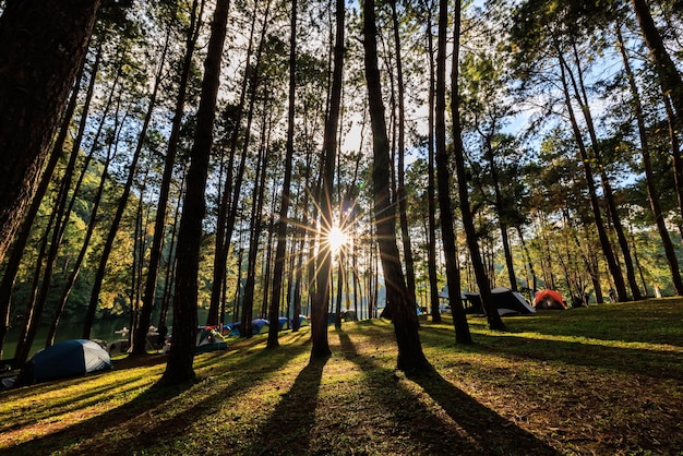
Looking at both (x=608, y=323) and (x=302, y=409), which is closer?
(x=302, y=409)

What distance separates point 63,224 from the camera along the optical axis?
14969 millimetres

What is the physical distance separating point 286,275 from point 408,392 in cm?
3289

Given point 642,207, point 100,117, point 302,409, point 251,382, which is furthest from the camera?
point 642,207

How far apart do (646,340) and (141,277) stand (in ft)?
99.6

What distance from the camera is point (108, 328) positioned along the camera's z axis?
5716cm

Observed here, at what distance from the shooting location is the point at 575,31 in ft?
24.3

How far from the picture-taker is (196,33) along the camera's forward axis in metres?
12.8

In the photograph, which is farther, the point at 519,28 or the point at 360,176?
the point at 360,176

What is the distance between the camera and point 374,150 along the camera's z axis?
591 cm

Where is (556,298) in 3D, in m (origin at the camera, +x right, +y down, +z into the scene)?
(15.85, 5.18, 20.70)

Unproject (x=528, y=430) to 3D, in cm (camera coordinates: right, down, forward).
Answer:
(183, 198, 275)

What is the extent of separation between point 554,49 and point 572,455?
50.0 ft

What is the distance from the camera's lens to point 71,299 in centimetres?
5366

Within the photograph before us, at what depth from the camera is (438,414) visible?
11.0 feet

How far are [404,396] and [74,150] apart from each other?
56.7 feet

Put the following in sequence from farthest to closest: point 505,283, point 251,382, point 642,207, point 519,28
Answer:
point 505,283
point 642,207
point 519,28
point 251,382

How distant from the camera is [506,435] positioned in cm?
270

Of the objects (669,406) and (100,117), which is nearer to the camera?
(669,406)

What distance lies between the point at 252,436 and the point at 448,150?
17.9m

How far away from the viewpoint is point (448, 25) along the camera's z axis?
1110 centimetres

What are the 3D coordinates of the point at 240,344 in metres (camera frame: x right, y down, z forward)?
(-5.43, 6.25, 15.13)

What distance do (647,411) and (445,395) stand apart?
2017 mm
